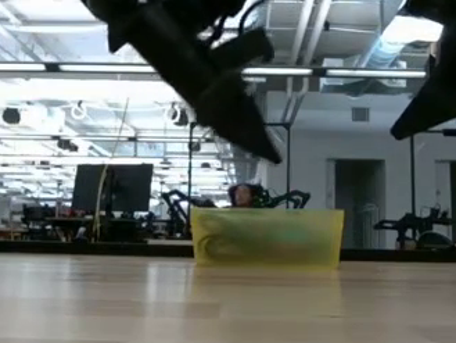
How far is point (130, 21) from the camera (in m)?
0.452
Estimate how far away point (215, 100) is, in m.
0.396
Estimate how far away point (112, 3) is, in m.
0.453
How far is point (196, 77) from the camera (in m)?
0.456
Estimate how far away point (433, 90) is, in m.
0.336
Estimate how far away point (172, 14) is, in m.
0.463
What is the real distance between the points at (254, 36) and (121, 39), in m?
0.136
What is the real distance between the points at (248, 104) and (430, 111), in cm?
17.4
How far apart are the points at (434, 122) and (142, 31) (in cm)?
29.0
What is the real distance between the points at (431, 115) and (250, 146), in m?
0.183
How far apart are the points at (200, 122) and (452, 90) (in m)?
0.203
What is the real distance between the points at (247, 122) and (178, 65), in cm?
9.0
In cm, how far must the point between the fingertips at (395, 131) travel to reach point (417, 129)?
2.1
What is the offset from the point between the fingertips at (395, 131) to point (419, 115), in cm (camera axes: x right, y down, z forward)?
1.1, -0.9, -2.1
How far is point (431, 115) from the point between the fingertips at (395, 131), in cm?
3.2
